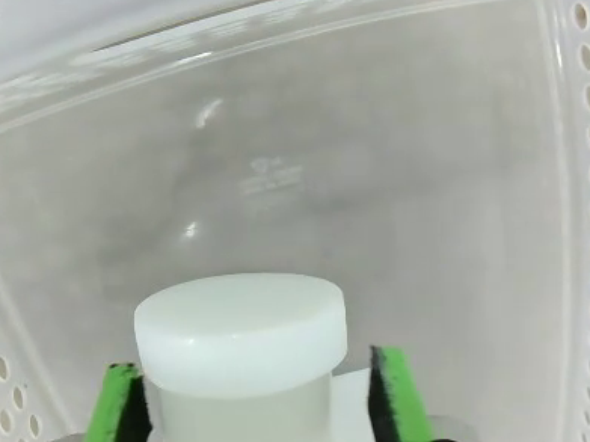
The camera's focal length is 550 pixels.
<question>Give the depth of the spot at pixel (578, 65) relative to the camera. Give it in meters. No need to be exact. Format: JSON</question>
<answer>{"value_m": 0.14}</answer>
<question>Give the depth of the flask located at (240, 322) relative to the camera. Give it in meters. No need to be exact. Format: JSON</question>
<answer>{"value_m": 0.12}</answer>
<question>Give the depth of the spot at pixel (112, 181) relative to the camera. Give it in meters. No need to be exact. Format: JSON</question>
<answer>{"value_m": 0.15}</answer>
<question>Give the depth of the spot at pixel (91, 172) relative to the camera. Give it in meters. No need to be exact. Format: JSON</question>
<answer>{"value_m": 0.15}</answer>
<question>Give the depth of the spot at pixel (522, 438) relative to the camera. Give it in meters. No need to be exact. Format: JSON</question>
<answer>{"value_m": 0.20}</answer>
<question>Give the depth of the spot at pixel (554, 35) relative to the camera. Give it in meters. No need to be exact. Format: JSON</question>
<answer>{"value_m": 0.15}</answer>
